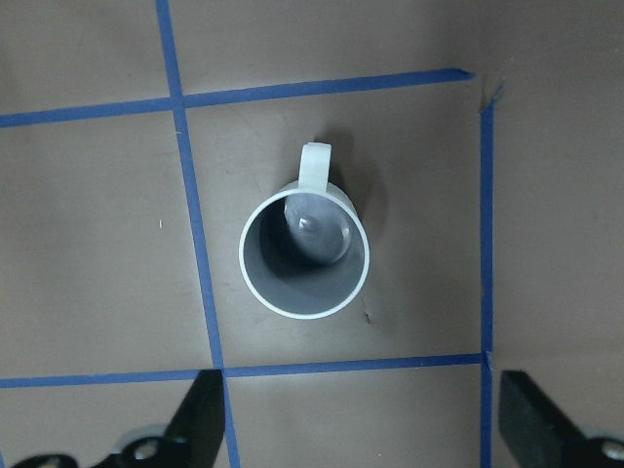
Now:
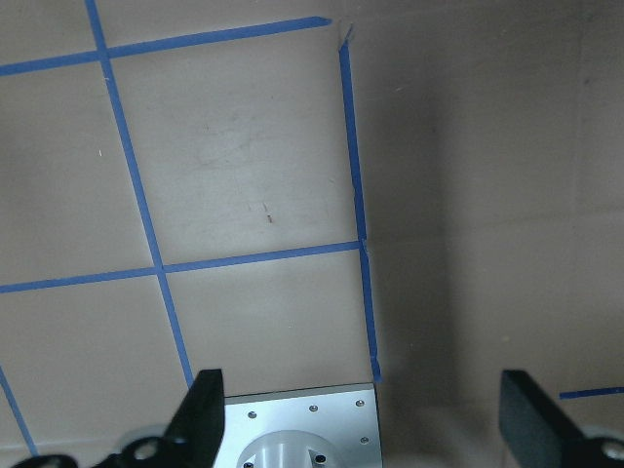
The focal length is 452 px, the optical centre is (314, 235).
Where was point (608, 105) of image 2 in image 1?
out of view
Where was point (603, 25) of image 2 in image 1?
out of view
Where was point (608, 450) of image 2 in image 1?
on the gripper
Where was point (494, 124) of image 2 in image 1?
out of view
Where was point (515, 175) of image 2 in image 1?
out of view
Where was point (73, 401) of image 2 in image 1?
out of view
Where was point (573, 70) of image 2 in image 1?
out of view
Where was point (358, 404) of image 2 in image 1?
out of view
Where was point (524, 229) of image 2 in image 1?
out of view
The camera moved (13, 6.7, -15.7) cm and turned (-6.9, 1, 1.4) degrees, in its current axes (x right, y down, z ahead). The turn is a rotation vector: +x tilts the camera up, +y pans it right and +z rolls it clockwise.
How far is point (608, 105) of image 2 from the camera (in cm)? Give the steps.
Match in image 1: out of view, so can't triangulate
Depth ≈ 47.1 cm
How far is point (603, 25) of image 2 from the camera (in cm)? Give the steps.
Match in image 1: out of view, so can't triangulate
Depth ≈ 44.5 cm
